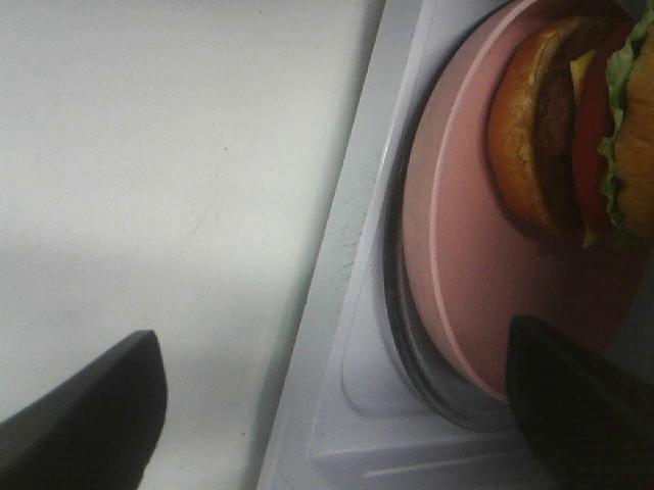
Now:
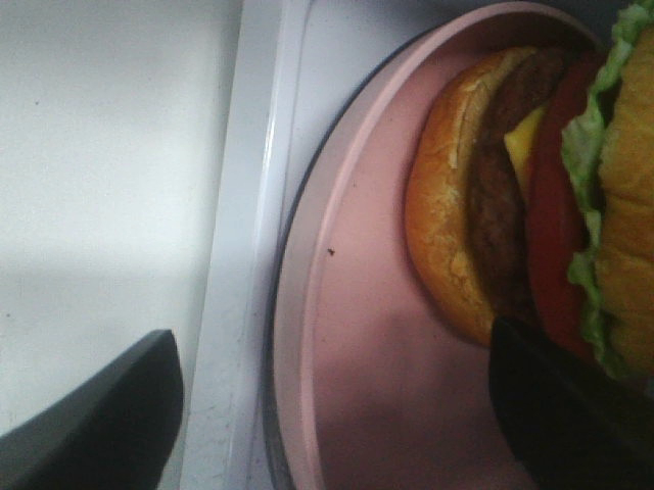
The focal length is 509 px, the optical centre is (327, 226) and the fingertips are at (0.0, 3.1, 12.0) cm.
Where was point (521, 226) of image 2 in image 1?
[571, 122]
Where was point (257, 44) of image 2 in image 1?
out of view
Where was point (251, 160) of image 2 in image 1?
[398, 56]
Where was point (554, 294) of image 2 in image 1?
[587, 163]
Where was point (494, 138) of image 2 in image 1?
[561, 66]
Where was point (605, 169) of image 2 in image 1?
[630, 85]
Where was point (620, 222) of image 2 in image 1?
[635, 117]
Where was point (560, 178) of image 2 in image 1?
[602, 88]
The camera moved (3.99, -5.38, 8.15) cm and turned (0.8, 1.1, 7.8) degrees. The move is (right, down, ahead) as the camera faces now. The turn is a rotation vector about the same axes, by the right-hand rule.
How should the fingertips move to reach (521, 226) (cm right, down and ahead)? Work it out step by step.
Same point in image 1: (571, 122)
Lens distortion: small
With the camera's turn undone = (571, 122) rotated by (-0.8, -1.1, -7.8) degrees = (543, 99)
Parallax in y = 99 - 226 = -127 px
Pixels from centre = 99 - 226 = -127 px
Depth = (focal length * move down - pixels from centre * move ahead) / parallax = (509 * (-5.38) - (-127) * 8.15) / (-127) = (-2738.42 - (-1035.05)) / (-127) = -1703.37 / (-127) = 13.4 cm
Right of the camera = (x - centre x) * depth / focal length = (521 - 327) * 13.4 / 509 = 5.1 cm
Down from the camera = (y - centre y) * depth / focal length = (226 - 226) * 13.4 / 509 = 0.0 cm
Offset = (right, down, depth) - fingertips = (5.1, 0.0, 13.4) - (0.0, 3.1, 12.0) = (5.1, -3.1, 1.4) cm
Would the fingertips close on that exact spot? no
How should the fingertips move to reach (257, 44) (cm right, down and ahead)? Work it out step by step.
Same point in image 1: out of view, so can't triangulate
Estimated depth ~ 15.8 cm
Right of the camera = (x - centre x) * depth / focal length = (257 - 327) * 15.8 / 509 = -2.2 cm
Down from the camera = (y - centre y) * depth / focal length = (44 - 226) * 15.8 / 509 = -5.6 cm
Offset = (right, down, depth) - fingertips = (-2.2, -5.6, 15.8) - (0.0, 3.1, 12.0) = (-2.2, -8.7, 3.8) cm
Would the fingertips close on that exact spot? no
